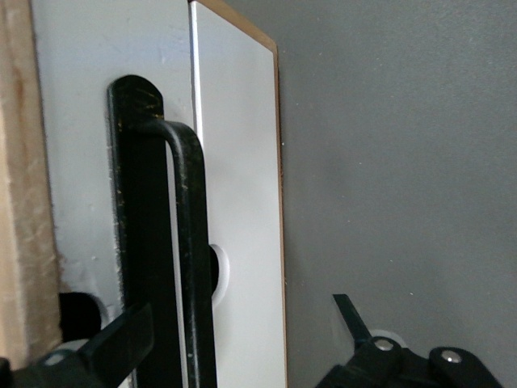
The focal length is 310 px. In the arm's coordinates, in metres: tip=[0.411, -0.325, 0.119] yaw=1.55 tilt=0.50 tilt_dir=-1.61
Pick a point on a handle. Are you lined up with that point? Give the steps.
Handle: pixel (140, 129)
Where the gripper would land: (241, 315)
Gap right in the image: about -0.026 m
Gap up in the image: about 0.094 m
Image right, in the arm's axes = (cos(yaw), sin(yaw)) = (cos(1.55), sin(1.55)) = (0.021, 1.000)
Image up, in the arm's axes = (-sin(yaw), cos(yaw)) = (-1.000, 0.021)
Move = gap right * image right + gap up * image up = -0.026 * (0.021, 1.000) + 0.094 * (-1.000, 0.021) = (-0.095, -0.024) m
Goal = tip + move = (0.411, -0.325) + (-0.095, -0.024) = (0.316, -0.349) m
Length of the move = sqrt((-0.095)^2 + (-0.024)^2) = 0.098 m
Lined up (within 0.02 m)? 0.098 >= 0.02, so no
